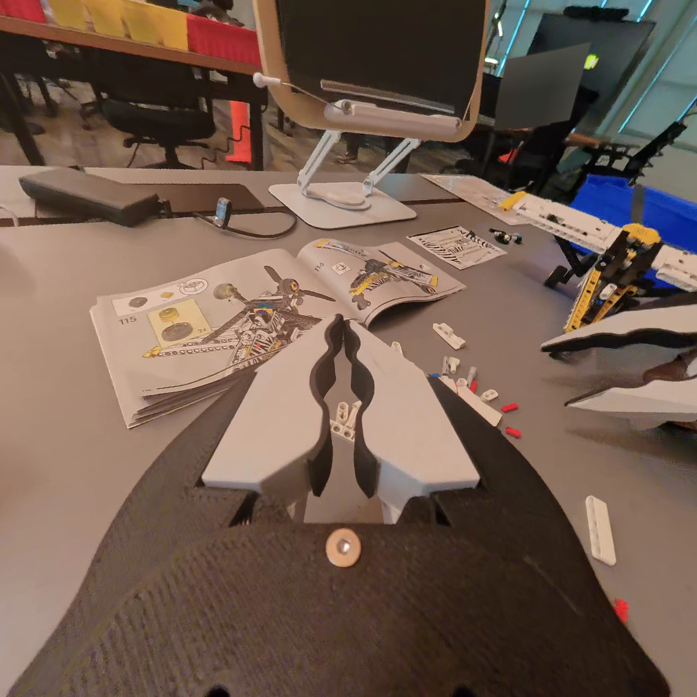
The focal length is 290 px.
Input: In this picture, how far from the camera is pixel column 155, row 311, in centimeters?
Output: About 24 cm from the camera.
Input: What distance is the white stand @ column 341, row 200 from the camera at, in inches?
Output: Depth: 19 in.
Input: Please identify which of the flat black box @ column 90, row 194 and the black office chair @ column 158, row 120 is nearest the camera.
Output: The nearer one is the flat black box.
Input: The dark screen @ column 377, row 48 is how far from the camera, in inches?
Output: That's 13 in.
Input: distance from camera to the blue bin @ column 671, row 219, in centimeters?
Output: Close to 43 cm.
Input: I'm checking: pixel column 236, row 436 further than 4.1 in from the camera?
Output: no
